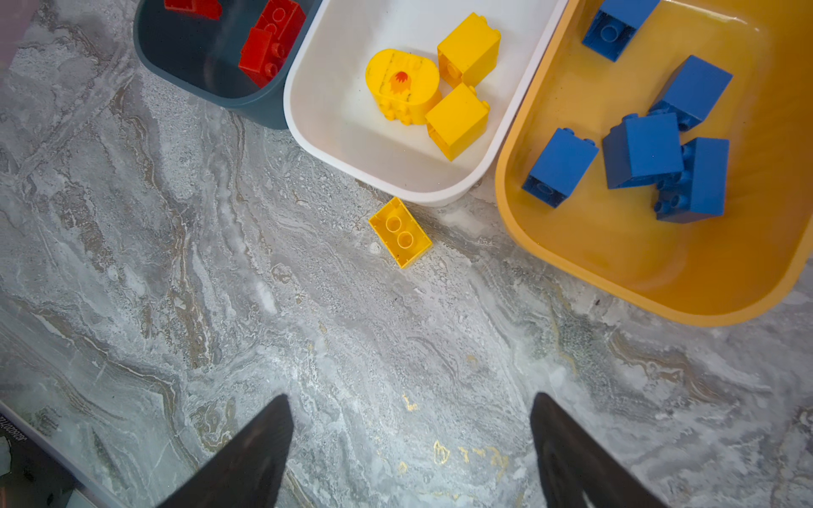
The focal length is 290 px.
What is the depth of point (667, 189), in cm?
20.9
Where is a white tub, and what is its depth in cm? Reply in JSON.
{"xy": [385, 152], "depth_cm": 26.1}
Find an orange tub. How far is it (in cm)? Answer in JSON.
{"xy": [707, 272], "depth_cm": 19.1}
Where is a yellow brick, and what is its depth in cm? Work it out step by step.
Pixel: (470, 48)
Edge pixels: (450, 34), (488, 72)
Size in pixels = sqrt((488 - 450)^2 + (72 - 34)^2) = 54 px
Actual size: about 4.2 cm
Distance = focal length * actual size / size in pixels = 290 * 4.2 / 54 = 22.6 cm
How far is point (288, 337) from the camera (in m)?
0.26
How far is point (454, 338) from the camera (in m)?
0.24
